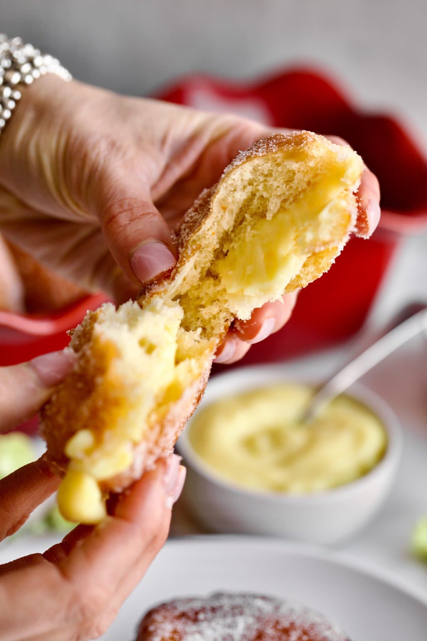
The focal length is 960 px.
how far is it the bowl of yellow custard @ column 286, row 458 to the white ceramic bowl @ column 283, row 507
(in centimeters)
4.2 centimeters
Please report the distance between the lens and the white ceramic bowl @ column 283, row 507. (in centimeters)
41.7 centimeters
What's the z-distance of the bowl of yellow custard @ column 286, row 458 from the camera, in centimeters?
45.5 centimeters
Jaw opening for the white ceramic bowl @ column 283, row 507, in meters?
0.091 meters
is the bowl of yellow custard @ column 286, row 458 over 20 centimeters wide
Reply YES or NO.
NO
